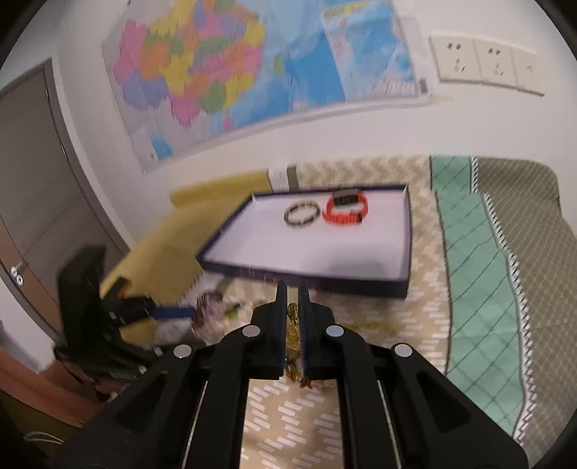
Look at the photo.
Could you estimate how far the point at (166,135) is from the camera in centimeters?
56.2 cm
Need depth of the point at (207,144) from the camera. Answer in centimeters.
52.9 cm
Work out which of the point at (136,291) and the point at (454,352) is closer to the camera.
The point at (454,352)
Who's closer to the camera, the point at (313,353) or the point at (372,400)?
The point at (372,400)
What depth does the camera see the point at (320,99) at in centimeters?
36.1 cm
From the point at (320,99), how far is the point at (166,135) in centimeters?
48.6 cm
